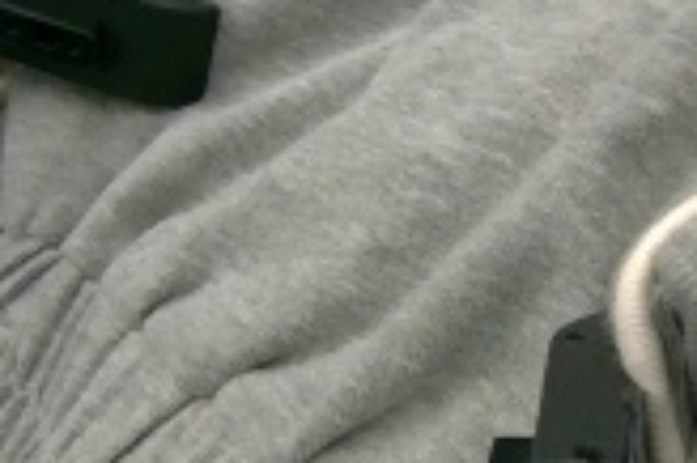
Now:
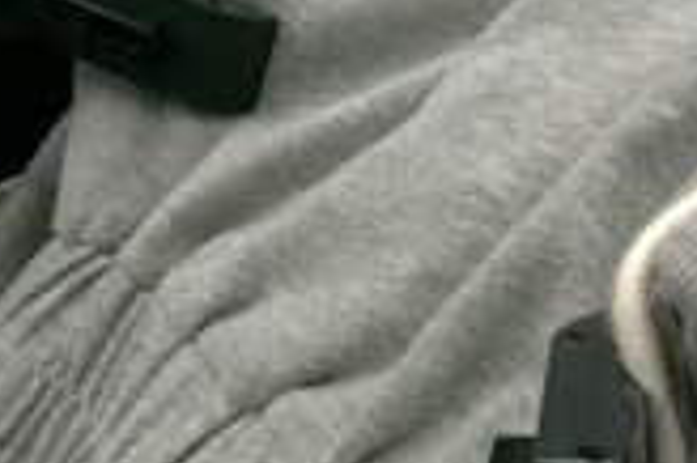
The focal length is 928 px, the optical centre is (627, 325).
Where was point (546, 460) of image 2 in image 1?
on the gripper
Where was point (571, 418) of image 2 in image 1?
on the gripper
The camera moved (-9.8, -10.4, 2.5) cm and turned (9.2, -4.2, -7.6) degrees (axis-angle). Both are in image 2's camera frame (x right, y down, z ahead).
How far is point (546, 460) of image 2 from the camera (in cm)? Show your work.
In image 1: it moves with the camera, so can't triangulate
Depth by eye ~ 7.6 cm
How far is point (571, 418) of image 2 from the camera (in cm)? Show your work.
In image 1: it moves with the camera, so can't triangulate
Depth by eye ~ 8.3 cm
